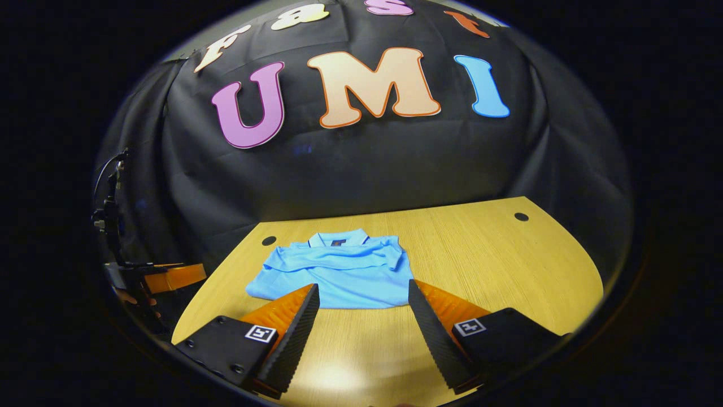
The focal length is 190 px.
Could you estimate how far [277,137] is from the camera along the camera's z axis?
0.456m

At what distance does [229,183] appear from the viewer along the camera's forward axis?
523 mm

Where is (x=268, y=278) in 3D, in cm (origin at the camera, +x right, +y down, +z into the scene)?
(-23.1, 19.6, 37.0)

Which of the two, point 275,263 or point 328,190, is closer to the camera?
point 275,263

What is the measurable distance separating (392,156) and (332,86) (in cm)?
29.4

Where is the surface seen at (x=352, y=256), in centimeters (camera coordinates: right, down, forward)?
(-2.3, 13.2, 41.8)

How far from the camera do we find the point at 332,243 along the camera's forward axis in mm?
490

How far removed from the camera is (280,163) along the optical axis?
502 millimetres

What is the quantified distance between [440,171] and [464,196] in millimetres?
145

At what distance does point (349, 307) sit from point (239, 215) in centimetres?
56.8

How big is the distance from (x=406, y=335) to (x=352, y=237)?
12.72 inches

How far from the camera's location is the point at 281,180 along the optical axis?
1.750 ft

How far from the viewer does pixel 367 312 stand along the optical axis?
0.271m

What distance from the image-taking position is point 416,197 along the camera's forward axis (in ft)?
1.862

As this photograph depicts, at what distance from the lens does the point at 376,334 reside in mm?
227

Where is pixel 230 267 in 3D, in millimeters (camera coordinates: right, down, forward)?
(-387, 199, 403)

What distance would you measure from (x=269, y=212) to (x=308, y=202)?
0.546 feet

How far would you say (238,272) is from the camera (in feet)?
1.267

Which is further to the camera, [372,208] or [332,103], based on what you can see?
[372,208]

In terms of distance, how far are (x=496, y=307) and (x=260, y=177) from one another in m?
0.727
